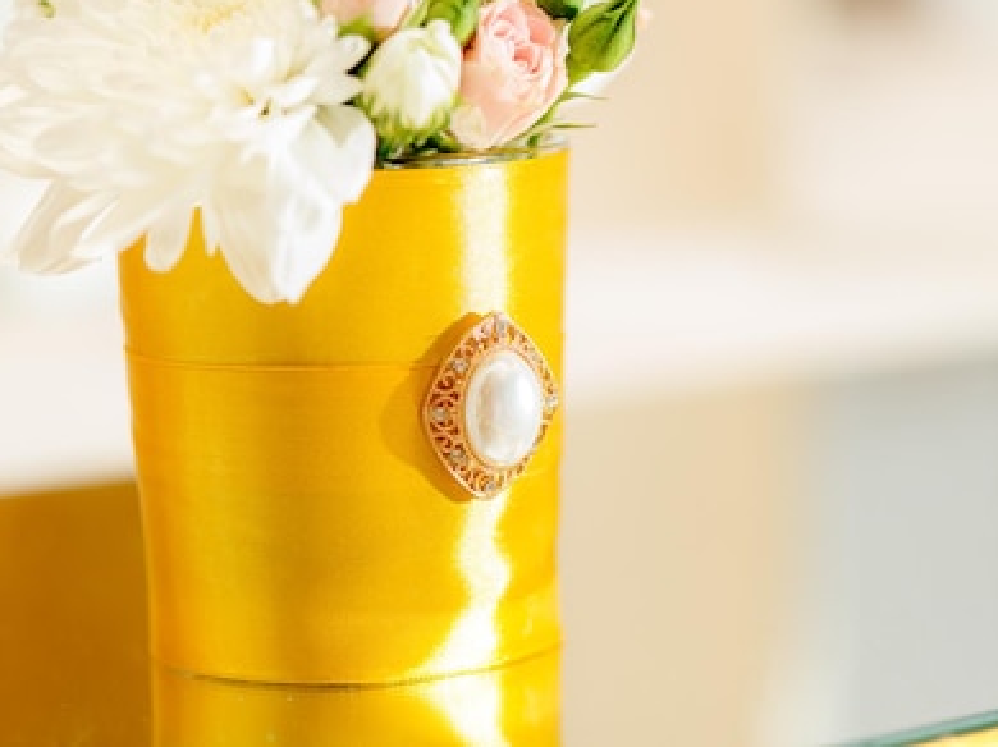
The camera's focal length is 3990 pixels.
Prompt: Please determine how far apart the pink rose seen at (x=507, y=72) and the white chrysanthemum flower seen at (x=188, y=80) are. I need it in mm.
Response: Somewhere around 53 mm.

Prompt: How far is the gold filigree setting seen at (x=490, y=405) from me, looking through this camera, in mm?
Response: Maybe 680 mm.

Prompt: Estimate the camera's range to the white chrysanthemum flower seen at (x=188, y=80). I need it in mm.
Response: It's 650 mm away.

